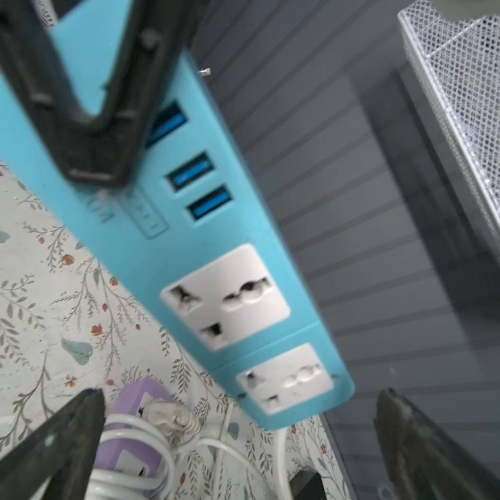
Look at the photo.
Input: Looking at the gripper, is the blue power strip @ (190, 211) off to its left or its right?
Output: Relative to the gripper, the blue power strip @ (190, 211) is on the left.
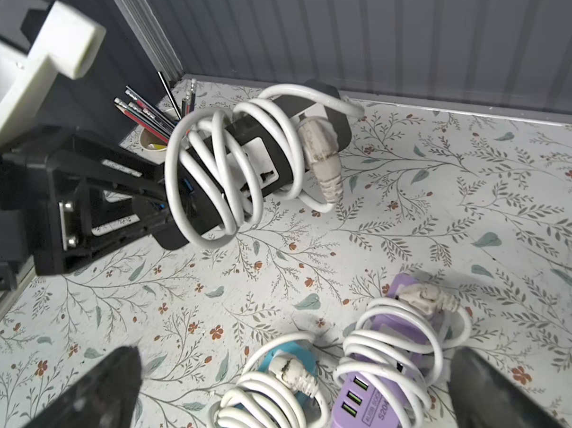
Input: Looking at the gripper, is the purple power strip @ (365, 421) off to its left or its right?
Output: Relative to the gripper, the purple power strip @ (365, 421) is on the right.
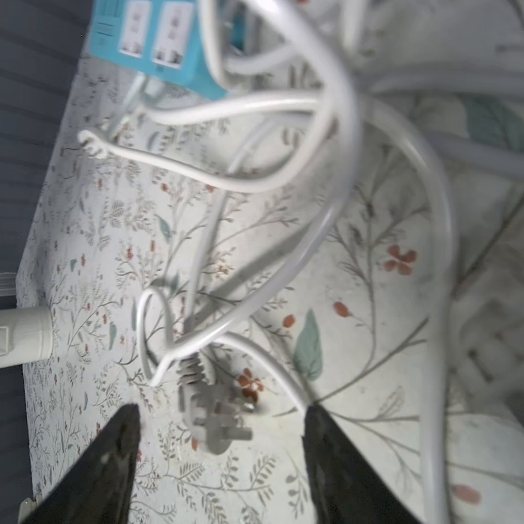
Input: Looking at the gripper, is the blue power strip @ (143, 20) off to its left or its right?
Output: Relative to the gripper, the blue power strip @ (143, 20) is on the left.
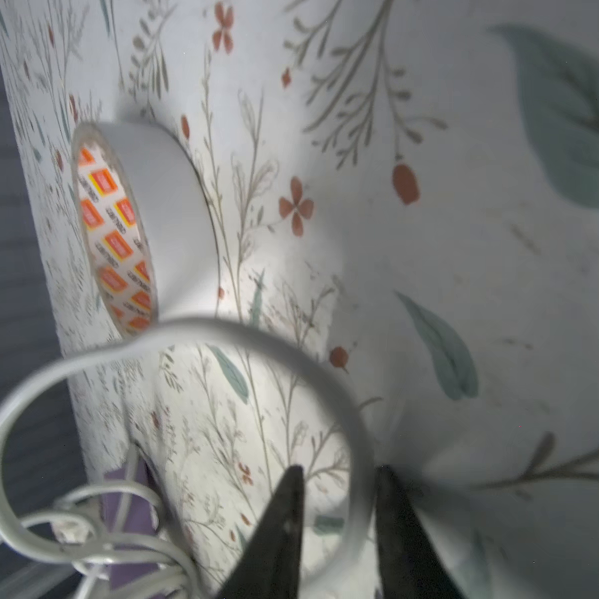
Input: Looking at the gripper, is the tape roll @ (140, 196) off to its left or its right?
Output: Relative to the gripper, the tape roll @ (140, 196) is on the left.
